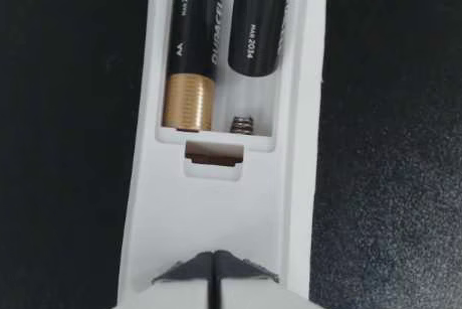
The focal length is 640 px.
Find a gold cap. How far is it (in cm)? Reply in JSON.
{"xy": [190, 91], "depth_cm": 17.6}
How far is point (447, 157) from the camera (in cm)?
19.6
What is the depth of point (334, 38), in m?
0.200
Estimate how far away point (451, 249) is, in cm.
19.3
